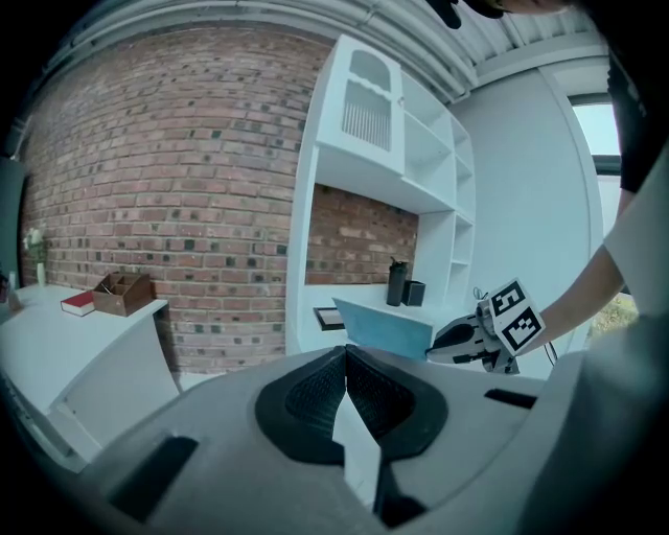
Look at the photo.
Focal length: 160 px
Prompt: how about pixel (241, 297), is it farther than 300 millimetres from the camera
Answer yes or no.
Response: Yes

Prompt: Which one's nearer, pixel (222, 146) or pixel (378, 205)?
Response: Pixel (222, 146)

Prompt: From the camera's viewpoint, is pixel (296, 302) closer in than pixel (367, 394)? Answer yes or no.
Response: No

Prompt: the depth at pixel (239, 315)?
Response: 593 millimetres

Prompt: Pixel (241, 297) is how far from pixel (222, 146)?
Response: 628 millimetres

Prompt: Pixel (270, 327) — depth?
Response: 654 millimetres

